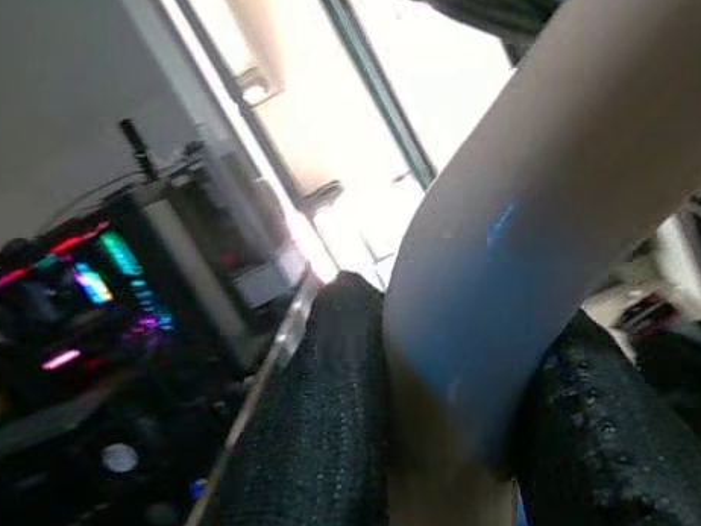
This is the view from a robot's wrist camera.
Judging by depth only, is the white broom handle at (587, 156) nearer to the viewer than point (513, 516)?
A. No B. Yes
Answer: B.
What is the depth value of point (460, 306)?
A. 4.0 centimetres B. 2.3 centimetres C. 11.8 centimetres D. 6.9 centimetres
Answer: D.
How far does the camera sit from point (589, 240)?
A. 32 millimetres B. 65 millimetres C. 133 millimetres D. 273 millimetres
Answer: B.
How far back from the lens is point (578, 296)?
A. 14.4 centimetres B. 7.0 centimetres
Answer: B.
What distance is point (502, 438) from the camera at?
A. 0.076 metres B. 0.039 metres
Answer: A.
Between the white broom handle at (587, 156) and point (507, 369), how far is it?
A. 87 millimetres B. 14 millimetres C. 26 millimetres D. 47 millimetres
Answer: C.
